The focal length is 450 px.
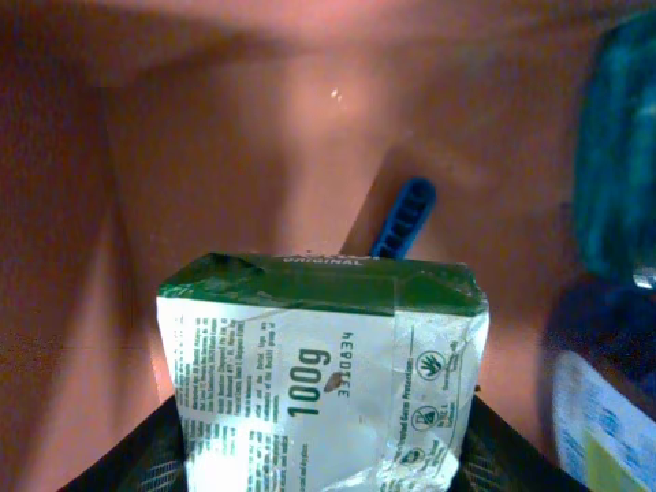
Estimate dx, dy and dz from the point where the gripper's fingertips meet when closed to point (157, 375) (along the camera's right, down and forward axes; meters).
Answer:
(-0.058, 0.011, 0.059)

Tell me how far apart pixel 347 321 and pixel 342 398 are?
13 mm

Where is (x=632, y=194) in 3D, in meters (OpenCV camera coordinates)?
(0.083, -0.014, 0.121)

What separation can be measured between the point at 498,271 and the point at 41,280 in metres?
0.135

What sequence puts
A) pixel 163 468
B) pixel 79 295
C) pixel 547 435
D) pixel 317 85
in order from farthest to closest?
1. pixel 547 435
2. pixel 317 85
3. pixel 79 295
4. pixel 163 468

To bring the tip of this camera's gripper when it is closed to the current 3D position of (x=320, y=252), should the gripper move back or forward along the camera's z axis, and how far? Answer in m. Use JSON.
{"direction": "forward", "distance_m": 0.056}

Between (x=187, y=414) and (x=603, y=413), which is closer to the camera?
(x=187, y=414)

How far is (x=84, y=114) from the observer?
0.128 m

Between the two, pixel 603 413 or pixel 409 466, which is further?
pixel 603 413

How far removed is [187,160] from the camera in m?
0.143

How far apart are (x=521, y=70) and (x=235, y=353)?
125 millimetres

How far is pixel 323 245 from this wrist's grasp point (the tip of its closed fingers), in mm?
65

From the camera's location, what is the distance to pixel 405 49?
13.7cm

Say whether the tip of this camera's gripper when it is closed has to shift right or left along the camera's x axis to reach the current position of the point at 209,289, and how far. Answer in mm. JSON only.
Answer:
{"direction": "left", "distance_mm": 18}

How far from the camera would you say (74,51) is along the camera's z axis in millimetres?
130

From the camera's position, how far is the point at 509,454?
6.3cm

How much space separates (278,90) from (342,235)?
5.1cm

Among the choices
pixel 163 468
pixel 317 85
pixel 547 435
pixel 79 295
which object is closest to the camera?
pixel 163 468

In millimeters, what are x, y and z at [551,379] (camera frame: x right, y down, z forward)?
(78, 47, 155)

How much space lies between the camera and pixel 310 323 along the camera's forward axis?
0.069 meters

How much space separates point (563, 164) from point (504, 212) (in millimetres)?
24

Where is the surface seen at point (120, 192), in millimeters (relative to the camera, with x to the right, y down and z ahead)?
(-67, -17, 143)

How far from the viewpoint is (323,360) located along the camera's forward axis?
71 mm

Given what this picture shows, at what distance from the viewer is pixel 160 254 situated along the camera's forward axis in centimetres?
14.9

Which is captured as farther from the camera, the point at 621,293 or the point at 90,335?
the point at 621,293

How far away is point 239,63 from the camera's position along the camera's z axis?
137 mm

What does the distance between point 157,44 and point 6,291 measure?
86 mm
